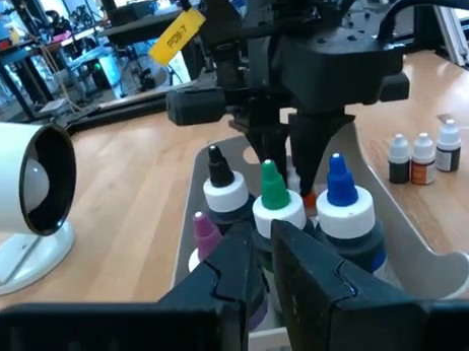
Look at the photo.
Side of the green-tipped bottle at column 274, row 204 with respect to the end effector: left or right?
right
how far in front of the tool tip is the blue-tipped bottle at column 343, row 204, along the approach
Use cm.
5.8
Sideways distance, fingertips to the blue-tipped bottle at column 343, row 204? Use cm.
right 4.9
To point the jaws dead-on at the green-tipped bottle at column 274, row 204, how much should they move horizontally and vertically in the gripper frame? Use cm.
right 1.5, down 2.1
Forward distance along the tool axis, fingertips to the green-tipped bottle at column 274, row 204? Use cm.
6.3
